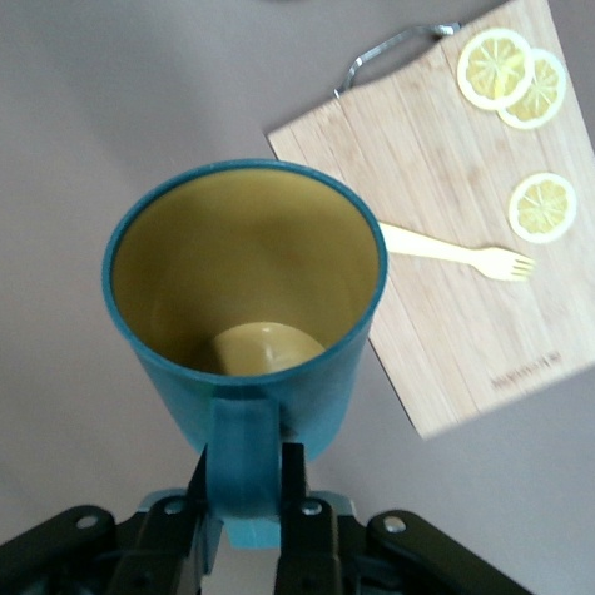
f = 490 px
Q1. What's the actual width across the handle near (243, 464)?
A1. The true width of the handle near (243, 464) is 1.8 centimeters.

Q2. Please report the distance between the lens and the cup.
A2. As far as I can tell, the cup is 19.6 centimeters from the camera.

